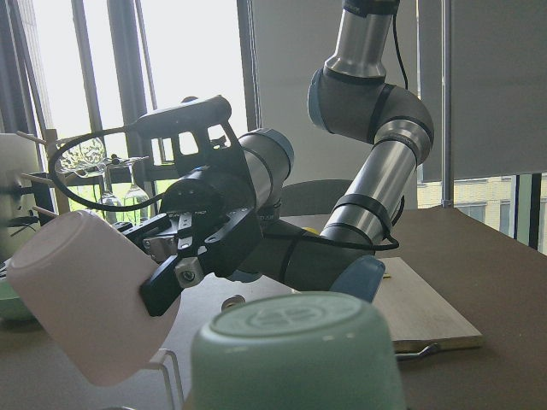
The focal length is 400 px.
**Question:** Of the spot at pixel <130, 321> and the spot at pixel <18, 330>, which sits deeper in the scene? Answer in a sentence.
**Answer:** In this photo, of the spot at pixel <130, 321> and the spot at pixel <18, 330>, the more distant one is the spot at pixel <18, 330>.

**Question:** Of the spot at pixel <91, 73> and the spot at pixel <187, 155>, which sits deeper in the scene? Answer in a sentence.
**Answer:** In this photo, of the spot at pixel <91, 73> and the spot at pixel <187, 155>, the more distant one is the spot at pixel <91, 73>.

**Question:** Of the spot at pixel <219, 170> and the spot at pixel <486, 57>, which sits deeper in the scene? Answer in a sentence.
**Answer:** In this photo, of the spot at pixel <219, 170> and the spot at pixel <486, 57>, the more distant one is the spot at pixel <486, 57>.

